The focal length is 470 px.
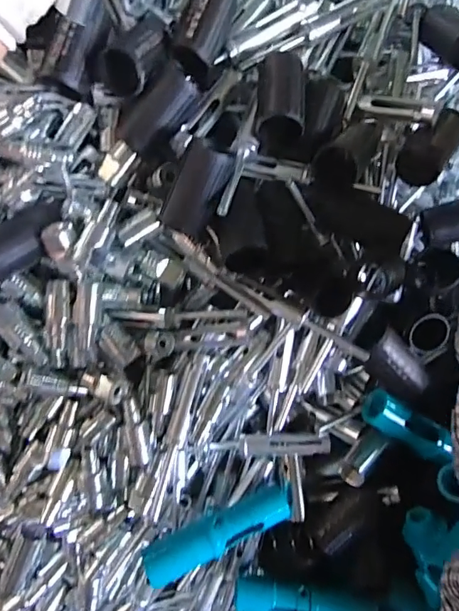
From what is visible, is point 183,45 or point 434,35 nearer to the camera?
point 183,45

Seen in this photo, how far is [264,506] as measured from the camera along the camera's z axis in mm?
383

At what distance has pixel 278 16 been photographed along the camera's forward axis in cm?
36.3

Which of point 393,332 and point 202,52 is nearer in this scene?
point 202,52

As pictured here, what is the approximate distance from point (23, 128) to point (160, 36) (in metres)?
0.120

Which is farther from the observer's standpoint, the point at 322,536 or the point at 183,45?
the point at 322,536

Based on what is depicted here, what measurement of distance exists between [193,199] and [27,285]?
14.1 centimetres

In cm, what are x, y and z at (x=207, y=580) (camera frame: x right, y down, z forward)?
(-2.0, 25.8, 44.5)

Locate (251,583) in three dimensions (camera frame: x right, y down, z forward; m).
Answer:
(0.019, 0.235, 0.401)

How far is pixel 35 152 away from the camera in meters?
0.343

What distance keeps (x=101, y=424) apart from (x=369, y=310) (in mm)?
240

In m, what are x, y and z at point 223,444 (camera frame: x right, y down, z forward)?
(-0.005, 0.123, 0.421)

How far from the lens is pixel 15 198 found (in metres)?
0.339

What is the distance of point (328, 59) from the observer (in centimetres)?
37.9

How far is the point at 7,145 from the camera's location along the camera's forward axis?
343 millimetres

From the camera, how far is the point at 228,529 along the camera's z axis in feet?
1.221

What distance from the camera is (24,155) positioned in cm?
34.2

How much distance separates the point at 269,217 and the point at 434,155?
0.416 ft

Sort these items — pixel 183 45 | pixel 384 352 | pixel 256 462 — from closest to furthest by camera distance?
1. pixel 183 45
2. pixel 384 352
3. pixel 256 462

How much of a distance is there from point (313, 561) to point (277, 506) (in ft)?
0.202

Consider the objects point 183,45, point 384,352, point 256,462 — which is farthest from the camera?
point 256,462

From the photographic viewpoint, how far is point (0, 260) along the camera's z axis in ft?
1.050

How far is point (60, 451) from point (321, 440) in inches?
8.33
